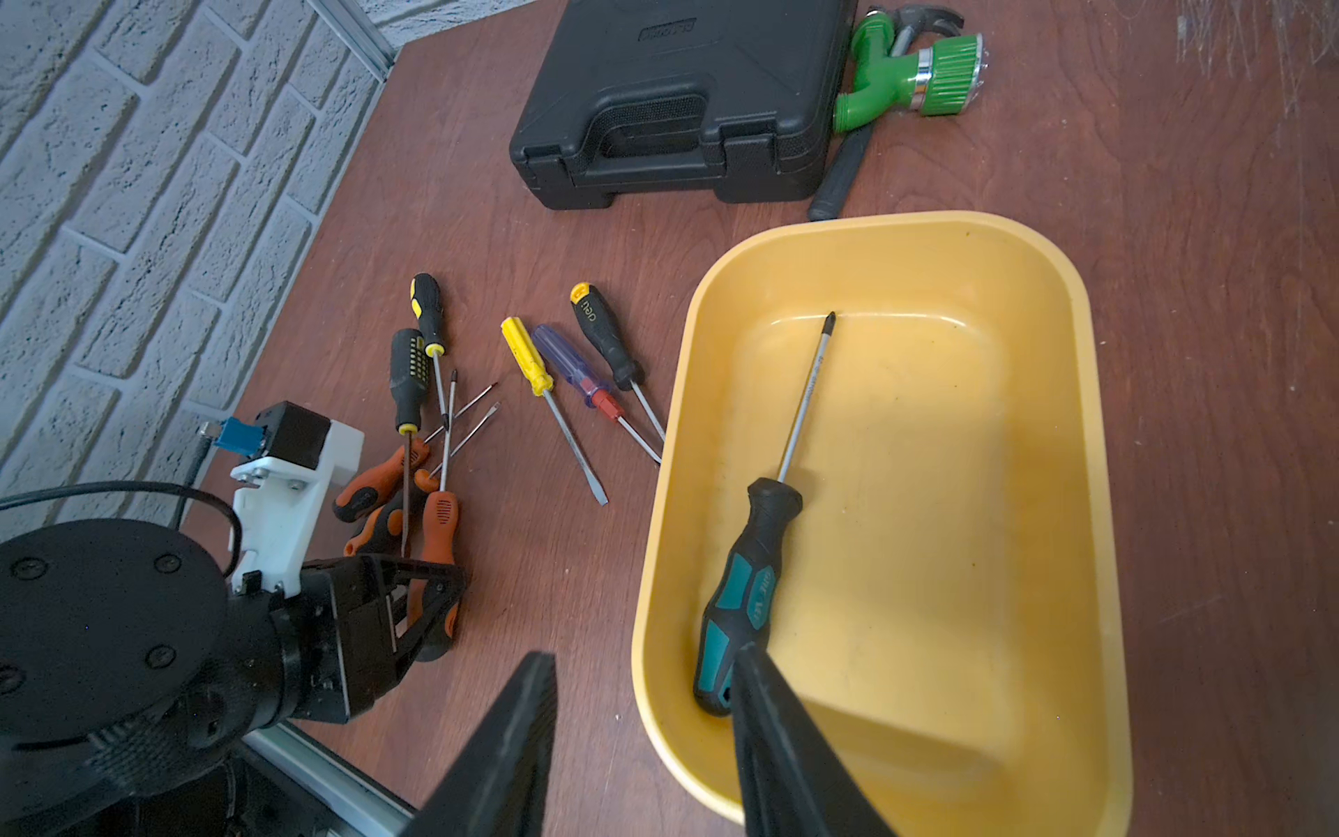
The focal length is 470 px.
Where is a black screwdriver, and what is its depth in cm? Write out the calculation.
Position in the image: (597, 321)
Opposite edges: (577, 284), (655, 430)
Span in pixels = √((655 − 577)² + (430 − 284)²) = 166 px
Physical span ≈ 12.2 cm
Distance = focal length × physical span / span in pixels = 470 × 12.2 / 166 = 34.5 cm
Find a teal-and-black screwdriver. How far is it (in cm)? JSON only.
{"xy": [736, 620], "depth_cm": 22.2}
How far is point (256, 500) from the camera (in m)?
0.23
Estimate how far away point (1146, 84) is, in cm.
27.6
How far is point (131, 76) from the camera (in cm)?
50.3
